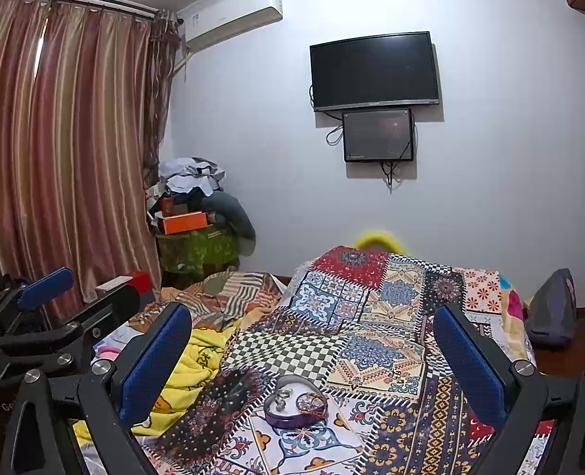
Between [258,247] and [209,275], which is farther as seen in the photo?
[258,247]

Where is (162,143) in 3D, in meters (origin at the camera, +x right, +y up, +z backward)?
(-1.130, 0.795, -2.215)

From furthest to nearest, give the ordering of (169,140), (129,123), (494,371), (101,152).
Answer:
1. (169,140)
2. (129,123)
3. (101,152)
4. (494,371)

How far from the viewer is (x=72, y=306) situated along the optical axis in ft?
4.527

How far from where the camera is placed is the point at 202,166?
1811 mm

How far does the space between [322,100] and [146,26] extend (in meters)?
1.762

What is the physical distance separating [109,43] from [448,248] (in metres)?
2.780

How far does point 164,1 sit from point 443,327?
2.799 metres

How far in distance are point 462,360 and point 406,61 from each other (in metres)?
1.639

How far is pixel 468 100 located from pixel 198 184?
5.644ft

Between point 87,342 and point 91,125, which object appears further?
point 91,125

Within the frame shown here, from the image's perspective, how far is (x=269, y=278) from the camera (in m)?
1.323

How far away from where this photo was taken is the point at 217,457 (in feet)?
1.076

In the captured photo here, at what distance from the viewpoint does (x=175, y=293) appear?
47.26 inches

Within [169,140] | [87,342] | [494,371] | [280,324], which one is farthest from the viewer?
[169,140]

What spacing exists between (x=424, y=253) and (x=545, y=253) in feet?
2.600

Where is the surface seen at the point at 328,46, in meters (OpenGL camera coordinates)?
(0.198, 1.141, -1.434)

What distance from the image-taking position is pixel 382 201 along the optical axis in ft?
5.287

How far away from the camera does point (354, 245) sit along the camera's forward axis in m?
1.763

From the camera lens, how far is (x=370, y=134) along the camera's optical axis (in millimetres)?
1470

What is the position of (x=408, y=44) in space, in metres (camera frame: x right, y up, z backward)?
(0.629, 1.063, -1.225)

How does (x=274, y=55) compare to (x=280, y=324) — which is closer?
(x=280, y=324)

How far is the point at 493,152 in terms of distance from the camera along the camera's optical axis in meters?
1.235
